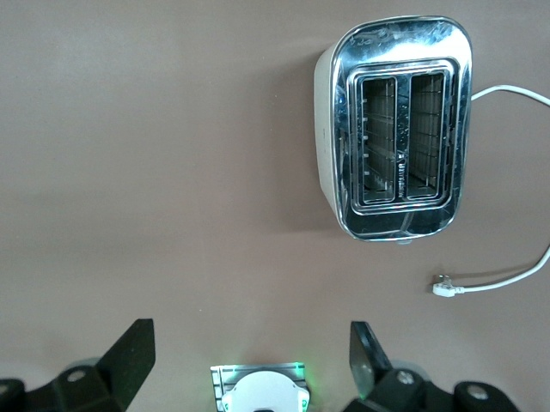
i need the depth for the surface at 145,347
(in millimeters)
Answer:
The camera is 142 millimeters from the surface at 145,347.
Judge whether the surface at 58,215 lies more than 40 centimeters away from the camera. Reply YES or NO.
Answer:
YES
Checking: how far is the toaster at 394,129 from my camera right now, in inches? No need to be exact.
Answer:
Maybe 15 inches.
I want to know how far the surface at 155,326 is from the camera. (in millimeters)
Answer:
The surface at 155,326 sits about 656 millimeters away.
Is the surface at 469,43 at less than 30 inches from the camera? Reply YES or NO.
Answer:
YES
